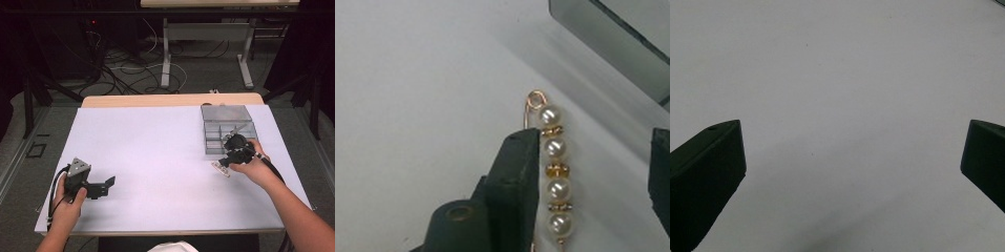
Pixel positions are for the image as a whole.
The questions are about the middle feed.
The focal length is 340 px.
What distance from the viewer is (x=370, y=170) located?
0.15 metres

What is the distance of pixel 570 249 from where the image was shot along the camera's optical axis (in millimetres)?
136

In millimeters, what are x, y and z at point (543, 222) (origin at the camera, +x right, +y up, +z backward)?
(17, -40, -140)

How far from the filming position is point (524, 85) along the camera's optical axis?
0.501 ft

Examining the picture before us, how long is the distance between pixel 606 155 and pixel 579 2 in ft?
0.21

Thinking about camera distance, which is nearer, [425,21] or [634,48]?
[634,48]

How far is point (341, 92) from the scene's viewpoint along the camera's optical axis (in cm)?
16.4

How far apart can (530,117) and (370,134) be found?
6.9 centimetres

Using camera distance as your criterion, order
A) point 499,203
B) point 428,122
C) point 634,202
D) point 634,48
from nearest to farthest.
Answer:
point 499,203 → point 634,48 → point 634,202 → point 428,122

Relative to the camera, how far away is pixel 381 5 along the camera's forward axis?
0.17m

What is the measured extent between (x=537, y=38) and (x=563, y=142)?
50mm

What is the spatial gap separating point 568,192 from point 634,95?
52 mm

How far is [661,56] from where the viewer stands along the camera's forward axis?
0.334ft

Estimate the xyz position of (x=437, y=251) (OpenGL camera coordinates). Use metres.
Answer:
(-0.011, -0.021, -0.060)

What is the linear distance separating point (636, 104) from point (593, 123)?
0.02 m

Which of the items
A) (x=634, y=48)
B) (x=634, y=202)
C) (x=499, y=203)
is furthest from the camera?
(x=634, y=202)

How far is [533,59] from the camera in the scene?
155mm

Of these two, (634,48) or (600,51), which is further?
(600,51)

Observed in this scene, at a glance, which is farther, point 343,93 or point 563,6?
point 343,93

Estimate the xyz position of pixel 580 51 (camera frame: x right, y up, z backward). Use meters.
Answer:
(0.036, 0.034, -0.152)

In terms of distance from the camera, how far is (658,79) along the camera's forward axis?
11.7 cm

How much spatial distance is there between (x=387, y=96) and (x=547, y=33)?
0.250ft

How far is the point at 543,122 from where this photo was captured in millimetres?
146
